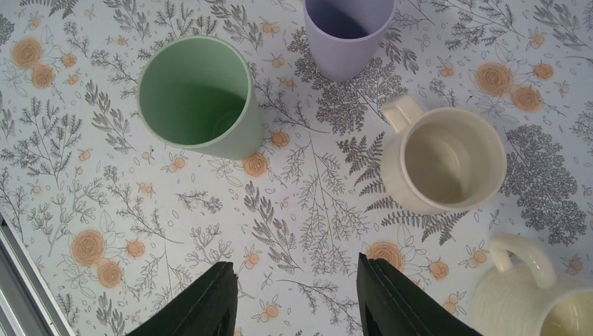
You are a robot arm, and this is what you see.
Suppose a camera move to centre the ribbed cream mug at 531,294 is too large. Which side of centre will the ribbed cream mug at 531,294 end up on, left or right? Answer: left
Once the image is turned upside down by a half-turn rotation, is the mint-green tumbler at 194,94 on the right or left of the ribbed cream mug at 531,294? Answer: right
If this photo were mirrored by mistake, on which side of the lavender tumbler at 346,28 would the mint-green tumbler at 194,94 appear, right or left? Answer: right
